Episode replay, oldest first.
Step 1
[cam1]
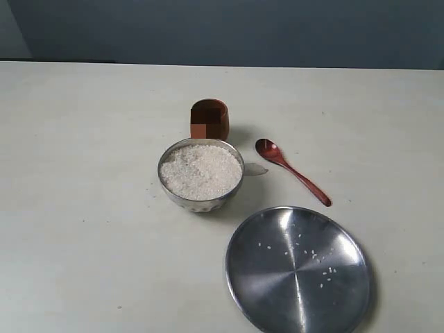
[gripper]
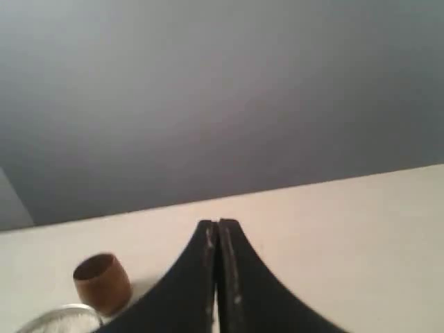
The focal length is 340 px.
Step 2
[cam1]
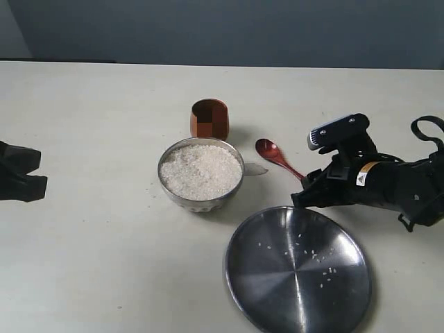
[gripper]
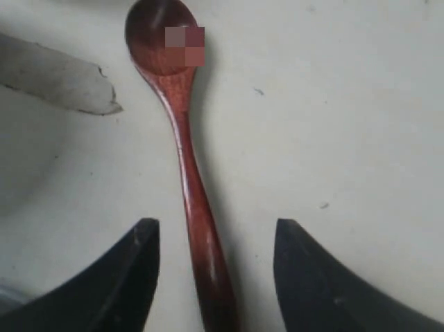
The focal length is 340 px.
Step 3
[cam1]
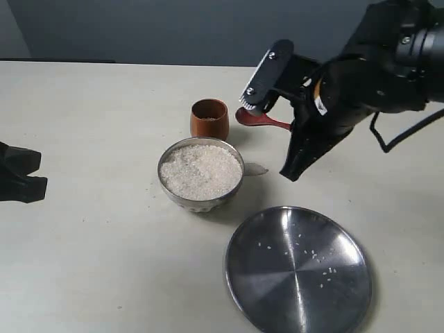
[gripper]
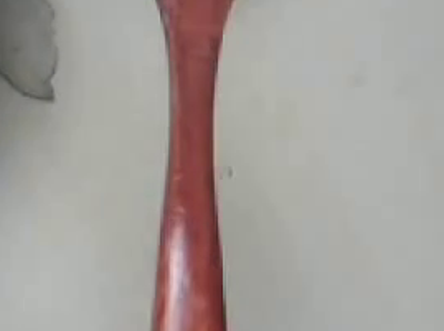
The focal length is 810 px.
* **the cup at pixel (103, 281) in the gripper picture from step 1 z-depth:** 19.8 inches.
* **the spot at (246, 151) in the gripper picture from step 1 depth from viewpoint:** 38.4 inches.
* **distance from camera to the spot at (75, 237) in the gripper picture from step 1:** 30.6 inches.
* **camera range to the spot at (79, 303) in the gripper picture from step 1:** 22.6 inches.
